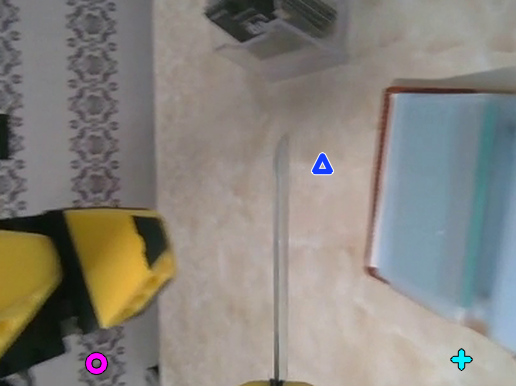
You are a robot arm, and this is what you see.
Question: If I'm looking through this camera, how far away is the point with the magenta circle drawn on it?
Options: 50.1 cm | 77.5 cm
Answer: 77.5 cm

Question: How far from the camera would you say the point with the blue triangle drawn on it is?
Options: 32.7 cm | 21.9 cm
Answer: 32.7 cm

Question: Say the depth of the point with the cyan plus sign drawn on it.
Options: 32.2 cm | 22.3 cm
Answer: 22.3 cm

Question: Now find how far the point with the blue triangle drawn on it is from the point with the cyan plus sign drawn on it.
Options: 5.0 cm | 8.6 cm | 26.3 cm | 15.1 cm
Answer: 15.1 cm

